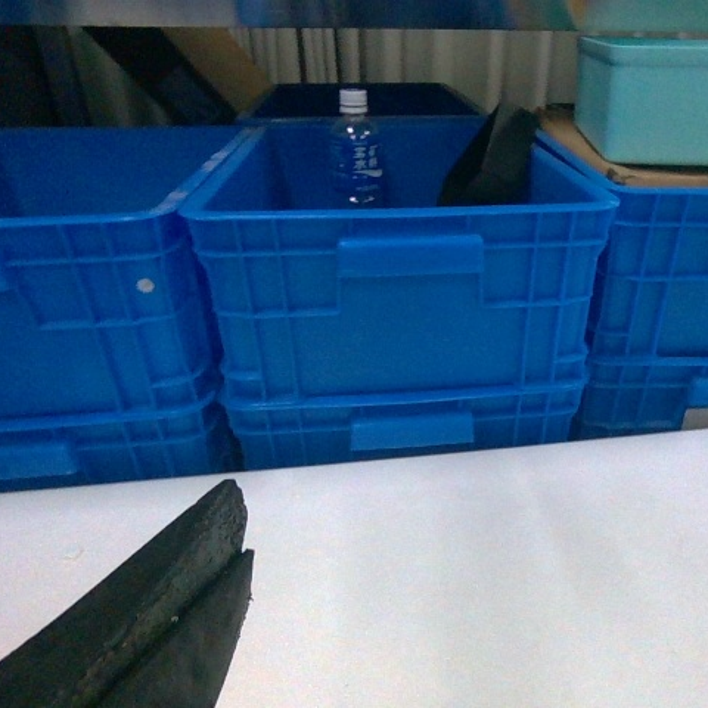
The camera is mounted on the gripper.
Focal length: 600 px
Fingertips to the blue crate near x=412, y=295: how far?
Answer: 360 millimeters
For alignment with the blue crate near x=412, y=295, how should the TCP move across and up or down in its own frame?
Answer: left: 30 millimeters; down: 113 millimeters
